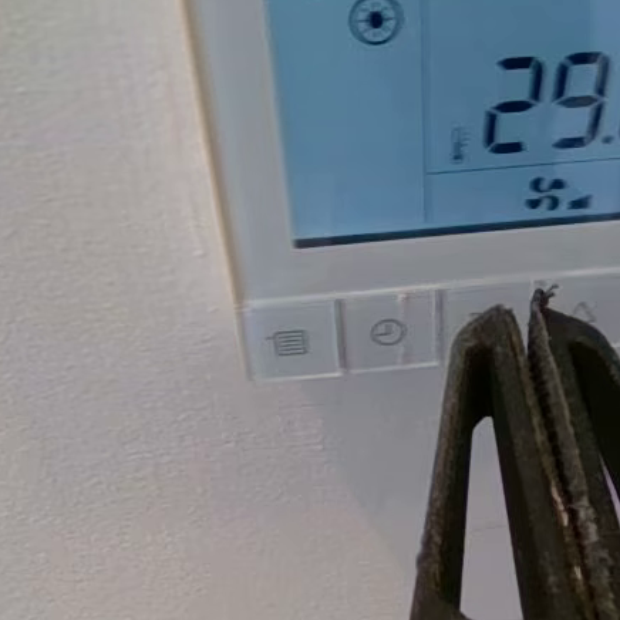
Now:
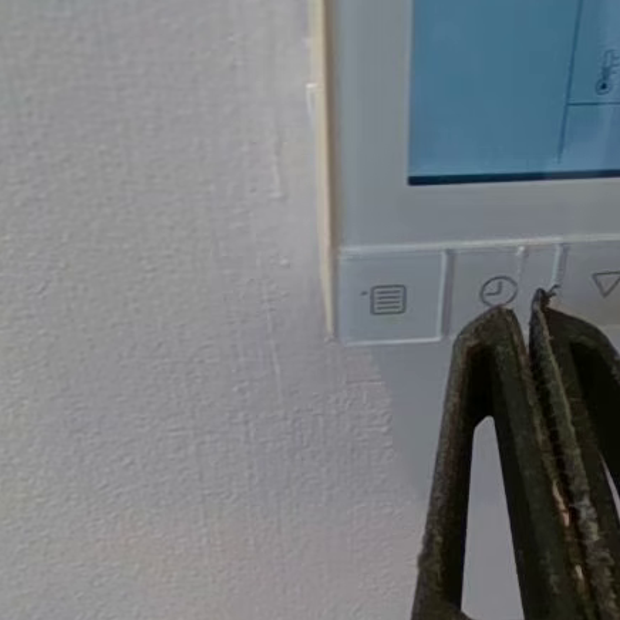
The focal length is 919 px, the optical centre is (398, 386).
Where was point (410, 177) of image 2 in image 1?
[296, 240]
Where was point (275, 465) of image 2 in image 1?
[224, 481]
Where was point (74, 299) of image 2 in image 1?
[33, 347]
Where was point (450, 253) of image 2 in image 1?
[339, 302]
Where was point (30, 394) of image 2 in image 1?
[4, 427]
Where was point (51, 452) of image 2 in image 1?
[27, 476]
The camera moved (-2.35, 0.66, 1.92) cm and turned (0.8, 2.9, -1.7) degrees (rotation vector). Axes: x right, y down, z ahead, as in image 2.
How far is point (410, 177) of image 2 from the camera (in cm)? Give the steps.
In image 1: (296, 240)
Lens distortion: small
With the camera's turn undone = (296, 240) rotated by (-0.8, -2.9, 1.7) degrees = (253, 249)
Disparity in x = 253 − 410 = -157 px
Pixels from centre = 253 − 398 = -145 px
Depth = (focal length × move right − pixels from centre × move ahead) / disparity = (919 × (-2.35) − (-145) × 1.92) / (-157) = (-2159.65 − (-278.4)) / (-157) = -1881.25 / (-157) = 12.0 cm
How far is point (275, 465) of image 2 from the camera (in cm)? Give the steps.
In image 1: (224, 481)
Lens distortion: small
With the camera's turn undone = (224, 481) rotated by (-0.8, -2.9, 1.7) degrees = (172, 489)
Disparity in x = 172 − 275 = -103 px
Pixels from centre = 172 − 398 = -226 px
Depth = (focal length × move right − pixels from centre × move ahead) / disparity = (919 × (-2.35) − (-226) × 1.92) / (-103) = (-2159.65 − (-433.92)) / (-103) = -1725.73 / (-103) = 16.8 cm
